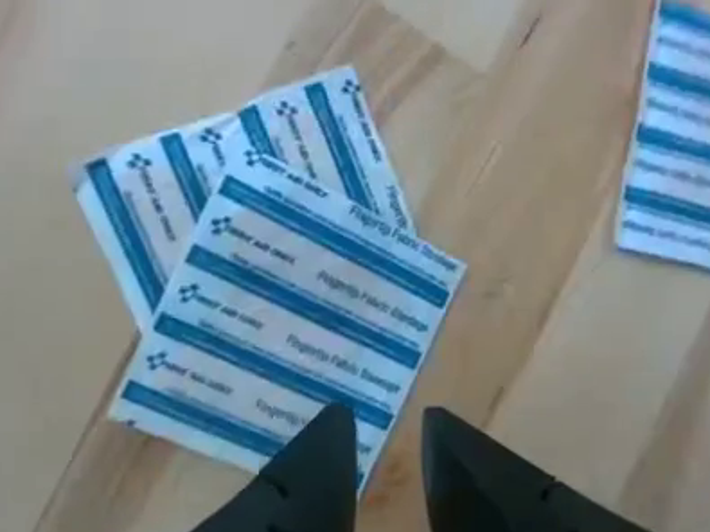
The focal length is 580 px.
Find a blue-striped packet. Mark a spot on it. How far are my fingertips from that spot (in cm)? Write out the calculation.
Where the fingertips would meet: at (389, 429), depth ≈ 11.0 cm
Blue-striped packet: at (308, 297), depth ≈ 13.1 cm
Forward = object depth - fingertip depth = 13.1 - 11.0 = 2.1 cm
Right of the fingertips ≈ -1.6 cm
Down from the fingertips ≈ -2.6 cm
Total distance = sqrt(forward^2 + right^2 + down^2) = sqrt(2.1^2 + (-1.6)^2 + (-2.6)^2) = 3.7 cm
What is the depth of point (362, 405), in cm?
13.7
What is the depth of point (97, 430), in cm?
12.4
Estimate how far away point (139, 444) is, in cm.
12.6
